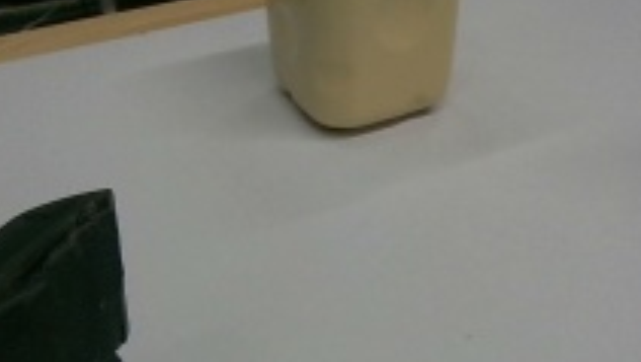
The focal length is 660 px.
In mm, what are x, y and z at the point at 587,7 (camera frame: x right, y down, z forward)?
(200, -130, 486)

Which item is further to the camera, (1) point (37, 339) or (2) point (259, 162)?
(2) point (259, 162)

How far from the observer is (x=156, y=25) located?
1.725 feet

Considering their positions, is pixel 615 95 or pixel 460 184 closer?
pixel 460 184

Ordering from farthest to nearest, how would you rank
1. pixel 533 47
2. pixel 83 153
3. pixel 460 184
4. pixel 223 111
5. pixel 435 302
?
pixel 533 47 > pixel 223 111 > pixel 83 153 > pixel 460 184 > pixel 435 302

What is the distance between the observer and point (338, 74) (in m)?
0.33

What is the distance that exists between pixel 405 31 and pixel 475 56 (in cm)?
11.4

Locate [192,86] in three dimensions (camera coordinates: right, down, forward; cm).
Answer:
(-7.5, -5.6, 39.8)

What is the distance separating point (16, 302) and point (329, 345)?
17.8cm

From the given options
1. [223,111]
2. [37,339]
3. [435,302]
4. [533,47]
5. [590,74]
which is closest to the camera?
[37,339]

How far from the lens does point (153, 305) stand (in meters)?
0.26

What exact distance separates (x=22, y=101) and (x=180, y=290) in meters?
0.19

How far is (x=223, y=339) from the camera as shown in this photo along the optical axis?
24.1 centimetres

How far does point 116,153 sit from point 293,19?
0.367 feet

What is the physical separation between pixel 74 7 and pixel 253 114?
1.95 metres

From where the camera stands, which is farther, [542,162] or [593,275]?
[542,162]

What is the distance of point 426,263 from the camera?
0.885 feet

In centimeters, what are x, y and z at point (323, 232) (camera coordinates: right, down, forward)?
(0.2, 2.3, 28.7)

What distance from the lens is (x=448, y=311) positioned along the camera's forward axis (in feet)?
0.81

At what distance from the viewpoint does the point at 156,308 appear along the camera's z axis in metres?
0.25

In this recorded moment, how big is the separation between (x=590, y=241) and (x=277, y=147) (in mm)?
159

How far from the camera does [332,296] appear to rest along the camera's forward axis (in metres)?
0.26

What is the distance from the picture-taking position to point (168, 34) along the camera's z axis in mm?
461
